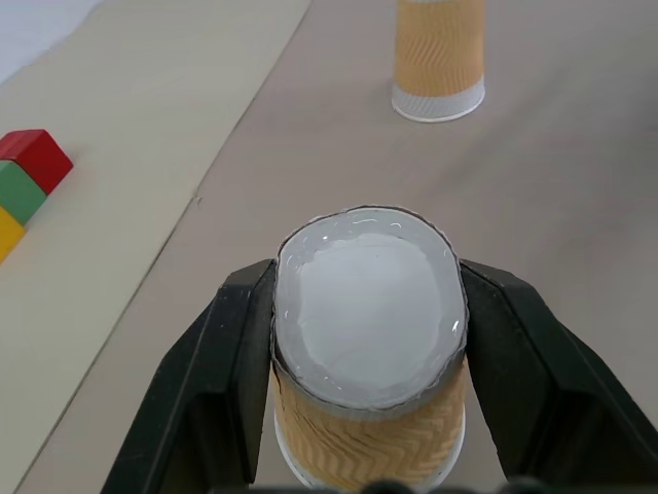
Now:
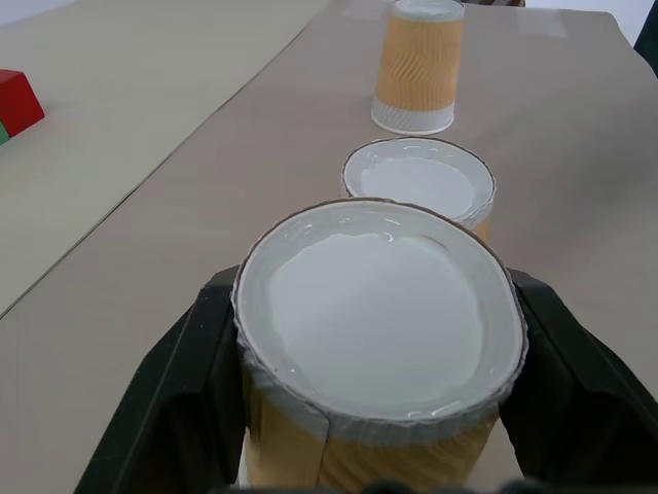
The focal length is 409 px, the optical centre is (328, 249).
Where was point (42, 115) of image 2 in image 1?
[70, 166]
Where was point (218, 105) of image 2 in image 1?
[234, 122]
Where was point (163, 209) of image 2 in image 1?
[201, 251]
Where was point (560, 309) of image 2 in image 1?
on the gripper
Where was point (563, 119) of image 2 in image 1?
[609, 69]
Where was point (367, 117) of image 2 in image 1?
[389, 108]
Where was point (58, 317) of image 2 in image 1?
[123, 385]
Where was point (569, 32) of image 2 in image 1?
out of view
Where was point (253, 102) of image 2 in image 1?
[268, 112]
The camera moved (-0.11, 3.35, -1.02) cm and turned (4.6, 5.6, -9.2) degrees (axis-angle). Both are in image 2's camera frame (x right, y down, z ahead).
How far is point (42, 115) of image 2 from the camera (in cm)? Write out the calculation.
Match in image 1: (70, 166)
Lens distortion: small
Corrected for the turn = (70, 166) rotated by (-4.6, -5.6, 9.2) degrees = (31, 150)
Disparity in y = 150 - 115 = 35 px
Pixels from centre = 150 - 249 = -99 px
Depth = (focal length * move down - pixels from centre * move ahead) / disparity = (409 * 3.35 - (-99) * (-1.02)) / 35 = (1370.15 - 100.98) / 35 = 1269.17 / 35 = 36.3 cm
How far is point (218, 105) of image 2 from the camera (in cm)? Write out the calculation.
Match in image 1: (234, 122)
Lens distortion: small
Corrected for the turn = (234, 122) rotated by (-4.6, -5.6, 9.2) degrees = (213, 138)
Disparity in y = 138 - 105 = 33 px
Pixels from centre = 138 - 249 = -111 px
Depth = (focal length * move down - pixels from centre * move ahead) / disparity = (409 * 3.35 - (-111) * (-1.02)) / 33 = (1370.15 - 113.22) / 33 = 1256.93 / 33 = 38.1 cm
